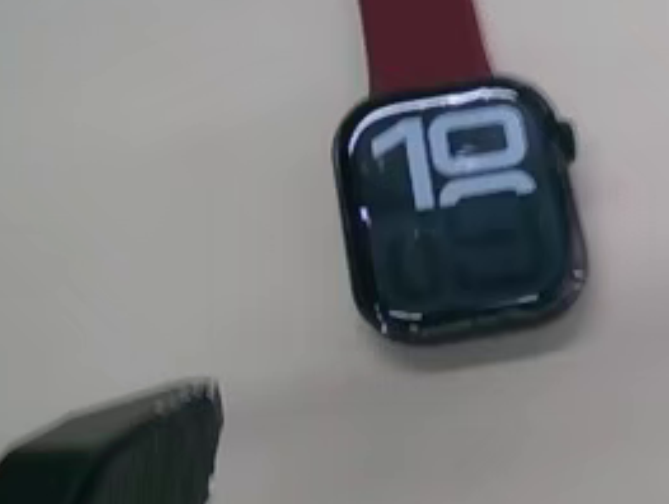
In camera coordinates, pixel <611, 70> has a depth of 157mm.
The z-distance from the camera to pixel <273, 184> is 155mm.
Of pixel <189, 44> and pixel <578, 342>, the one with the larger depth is pixel <189, 44>.
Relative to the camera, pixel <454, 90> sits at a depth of 147mm.
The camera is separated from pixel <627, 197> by 145mm.
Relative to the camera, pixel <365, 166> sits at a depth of 144mm.
